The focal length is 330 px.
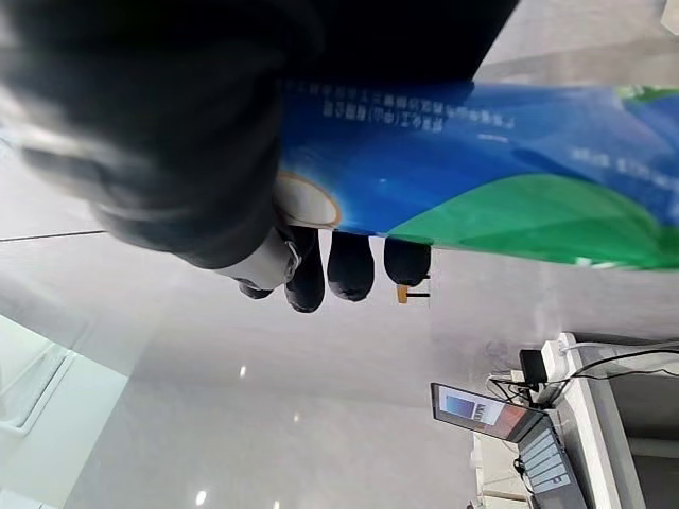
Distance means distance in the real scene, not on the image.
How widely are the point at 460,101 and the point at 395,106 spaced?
1.4 cm

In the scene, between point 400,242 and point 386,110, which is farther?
point 400,242

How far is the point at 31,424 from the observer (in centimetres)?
171.6

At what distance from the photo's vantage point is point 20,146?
54 millimetres

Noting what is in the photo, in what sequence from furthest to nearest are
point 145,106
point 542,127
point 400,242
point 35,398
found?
point 35,398 → point 400,242 → point 542,127 → point 145,106

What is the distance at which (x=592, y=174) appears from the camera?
0.243ft

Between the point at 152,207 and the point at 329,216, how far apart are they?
0.047 metres

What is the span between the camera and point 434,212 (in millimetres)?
86

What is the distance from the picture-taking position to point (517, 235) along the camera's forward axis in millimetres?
85

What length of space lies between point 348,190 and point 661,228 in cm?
7.2

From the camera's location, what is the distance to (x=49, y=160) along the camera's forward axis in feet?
0.182

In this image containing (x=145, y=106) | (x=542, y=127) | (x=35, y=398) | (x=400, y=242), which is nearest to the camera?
(x=145, y=106)

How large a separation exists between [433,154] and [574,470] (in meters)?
0.970

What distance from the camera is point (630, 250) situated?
0.261ft

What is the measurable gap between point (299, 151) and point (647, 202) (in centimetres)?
7.9

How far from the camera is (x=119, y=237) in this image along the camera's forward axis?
0.073 metres

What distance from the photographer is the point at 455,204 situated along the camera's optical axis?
0.272 feet

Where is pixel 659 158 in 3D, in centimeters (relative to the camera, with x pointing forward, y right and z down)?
(7.2, 7.2, -2.4)

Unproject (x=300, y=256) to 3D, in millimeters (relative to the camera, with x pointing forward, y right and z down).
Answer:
(119, -8, -5)

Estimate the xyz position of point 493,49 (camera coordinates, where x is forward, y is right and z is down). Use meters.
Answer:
(0.341, 0.171, -0.223)

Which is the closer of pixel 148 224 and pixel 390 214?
pixel 148 224

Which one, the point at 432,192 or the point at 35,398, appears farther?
the point at 35,398

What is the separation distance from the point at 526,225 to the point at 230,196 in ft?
0.228
